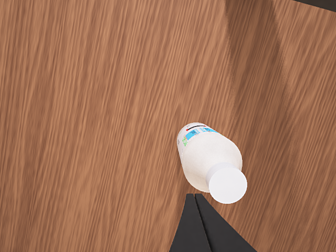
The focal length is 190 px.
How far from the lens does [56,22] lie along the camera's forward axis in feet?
0.93

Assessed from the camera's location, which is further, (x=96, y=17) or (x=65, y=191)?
(x=65, y=191)

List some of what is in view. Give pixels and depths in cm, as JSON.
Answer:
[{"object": "bottle", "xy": [211, 162], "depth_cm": 16.8}]

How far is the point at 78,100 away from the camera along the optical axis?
0.978 ft

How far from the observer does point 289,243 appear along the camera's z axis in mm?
336

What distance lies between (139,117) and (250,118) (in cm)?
17.6

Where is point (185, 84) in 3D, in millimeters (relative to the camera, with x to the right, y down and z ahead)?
(27, -64, 297)

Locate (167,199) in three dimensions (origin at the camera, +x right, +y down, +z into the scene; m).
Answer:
(0.000, 0.124, 0.322)

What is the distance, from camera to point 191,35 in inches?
11.30

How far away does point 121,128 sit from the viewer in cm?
30.5

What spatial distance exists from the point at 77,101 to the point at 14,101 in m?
0.10

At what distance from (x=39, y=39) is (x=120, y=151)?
20.7cm

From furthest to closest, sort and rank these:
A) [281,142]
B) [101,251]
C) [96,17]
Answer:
1. [101,251]
2. [281,142]
3. [96,17]

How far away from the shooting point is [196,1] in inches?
11.05

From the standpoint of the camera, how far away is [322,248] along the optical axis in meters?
0.34

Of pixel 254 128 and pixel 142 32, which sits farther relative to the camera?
pixel 254 128

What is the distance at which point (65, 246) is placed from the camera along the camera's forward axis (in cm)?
33.1

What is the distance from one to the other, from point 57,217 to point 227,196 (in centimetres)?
30.9
